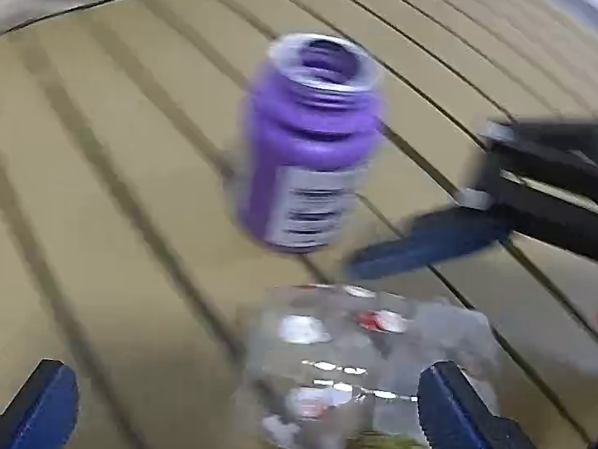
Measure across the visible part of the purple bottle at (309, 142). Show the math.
Physical size ~ 5.4 cm
Edge pixels: (244, 130), (371, 155)
Size in pixels = sqrt((371 - 244)**2 + (155 - 130)**2) = 129 px
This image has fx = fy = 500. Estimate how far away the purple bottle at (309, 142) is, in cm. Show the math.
Distance from the camera = focal length * physical size / size in pixels = 500 * 5.4 / 129 = 20.9 cm
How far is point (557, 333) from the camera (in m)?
0.24
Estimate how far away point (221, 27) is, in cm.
37.6
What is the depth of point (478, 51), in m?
0.40
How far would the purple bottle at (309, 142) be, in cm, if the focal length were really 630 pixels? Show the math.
Distance from the camera = focal length * physical size / size in pixels = 630 * 5.4 / 129 = 26.4 cm
